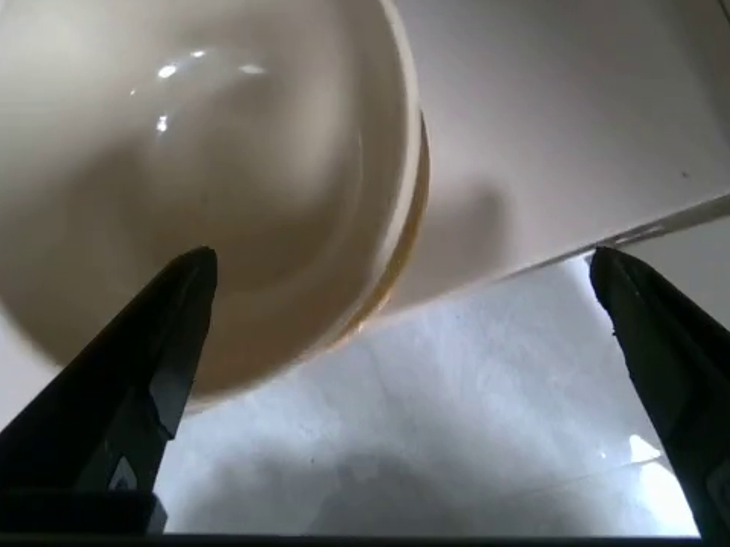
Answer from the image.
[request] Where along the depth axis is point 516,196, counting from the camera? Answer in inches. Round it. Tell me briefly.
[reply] The range from the camera to point 516,196 is 19 in.
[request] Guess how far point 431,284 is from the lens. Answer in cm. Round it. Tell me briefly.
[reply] Point 431,284 has a depth from the camera of 52 cm.
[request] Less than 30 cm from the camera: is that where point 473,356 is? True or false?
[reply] false
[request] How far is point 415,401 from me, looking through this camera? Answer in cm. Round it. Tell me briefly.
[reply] In camera coordinates, point 415,401 has a depth of 61 cm.
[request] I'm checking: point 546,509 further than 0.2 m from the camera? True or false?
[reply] true
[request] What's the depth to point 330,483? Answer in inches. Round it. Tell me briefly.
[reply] Point 330,483 sits 25 in from the camera.
